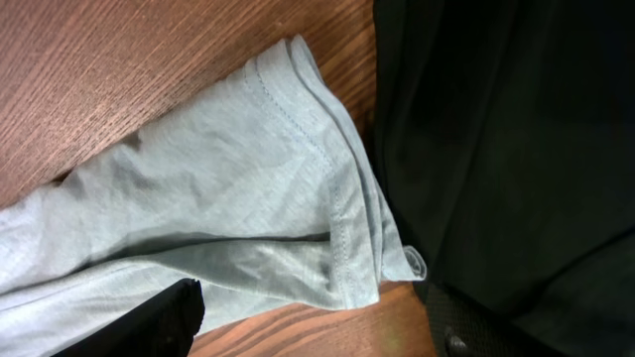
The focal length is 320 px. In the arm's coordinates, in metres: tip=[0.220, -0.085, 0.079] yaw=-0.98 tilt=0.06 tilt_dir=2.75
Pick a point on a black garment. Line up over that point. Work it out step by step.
Black garment: pixel (506, 113)
Going straight down, the gripper lands at: (323, 174)
Offset right in the image ≈ 0.087 m
Offset up in the image ≈ 0.033 m
Image right, in the arm's axes = (cos(yaw), sin(yaw)) = (cos(-0.98), sin(-0.98)) = (0.557, -0.830)
Image up, in the arm's axes = (-sin(yaw), cos(yaw)) = (0.830, 0.557)
Move = offset right · image right + offset up · image up = 0.087 · (0.557, -0.830) + 0.033 · (0.830, 0.557) = (0.076, -0.054) m
Goal = tip + move = (0.220, -0.085) + (0.076, -0.054) = (0.296, -0.139) m
Distance to move = √(0.076² + (-0.054)²) = 0.093 m
Already lined up (within 0.02 m)? 0.093 ≥ 0.02, so no
